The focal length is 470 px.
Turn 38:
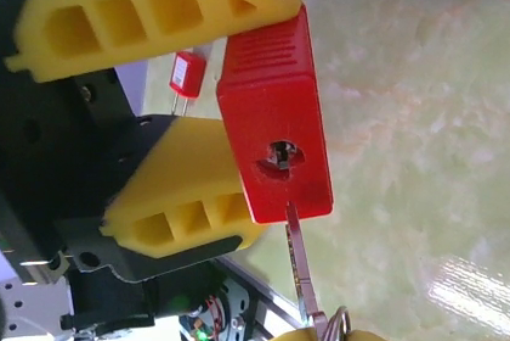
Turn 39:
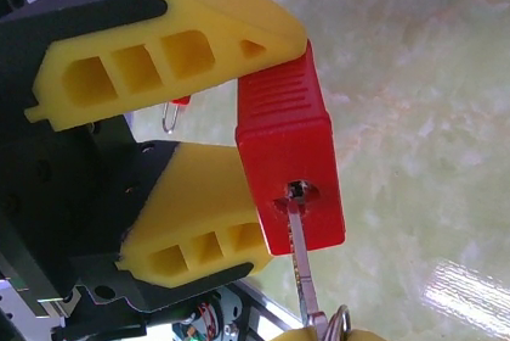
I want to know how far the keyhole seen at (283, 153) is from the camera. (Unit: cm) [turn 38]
Estimated at 11cm.
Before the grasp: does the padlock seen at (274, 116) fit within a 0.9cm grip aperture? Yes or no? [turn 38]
no
